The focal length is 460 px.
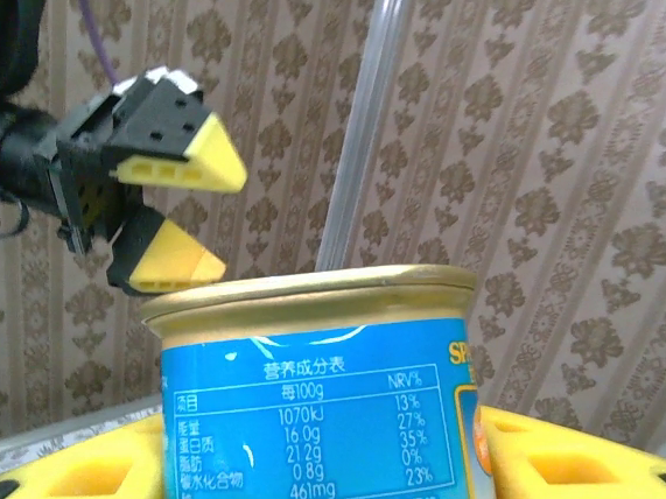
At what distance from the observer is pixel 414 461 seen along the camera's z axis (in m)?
0.06

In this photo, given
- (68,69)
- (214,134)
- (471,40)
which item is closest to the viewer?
(214,134)

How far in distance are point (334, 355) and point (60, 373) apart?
771mm

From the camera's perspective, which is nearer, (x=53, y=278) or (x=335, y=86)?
(x=53, y=278)

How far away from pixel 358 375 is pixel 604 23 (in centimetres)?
69.2

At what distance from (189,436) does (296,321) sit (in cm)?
2.2

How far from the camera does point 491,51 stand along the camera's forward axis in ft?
2.27

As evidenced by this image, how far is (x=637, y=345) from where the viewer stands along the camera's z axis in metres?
0.58

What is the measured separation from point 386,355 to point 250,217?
75.9 cm

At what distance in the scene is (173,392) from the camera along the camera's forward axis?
68 mm

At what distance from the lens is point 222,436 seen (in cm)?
6.2

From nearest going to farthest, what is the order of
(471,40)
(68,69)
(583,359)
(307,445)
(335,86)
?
(307,445) < (68,69) < (583,359) < (471,40) < (335,86)

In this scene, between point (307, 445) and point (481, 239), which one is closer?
point (307, 445)

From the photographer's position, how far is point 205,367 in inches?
2.61

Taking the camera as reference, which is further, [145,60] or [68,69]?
[145,60]

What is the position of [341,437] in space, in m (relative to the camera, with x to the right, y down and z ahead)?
(0.001, 0.025, 0.061)

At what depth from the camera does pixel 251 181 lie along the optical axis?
0.77 meters

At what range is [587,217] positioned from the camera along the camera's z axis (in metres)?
0.61

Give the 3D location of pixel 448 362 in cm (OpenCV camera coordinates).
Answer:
(1.7, 1.7, 6.7)

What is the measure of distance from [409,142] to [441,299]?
2.572 feet

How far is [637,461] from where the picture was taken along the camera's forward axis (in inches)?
2.57

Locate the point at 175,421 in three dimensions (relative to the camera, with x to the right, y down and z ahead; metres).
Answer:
(-0.023, 0.025, 0.066)

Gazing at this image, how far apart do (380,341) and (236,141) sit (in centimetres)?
70.5
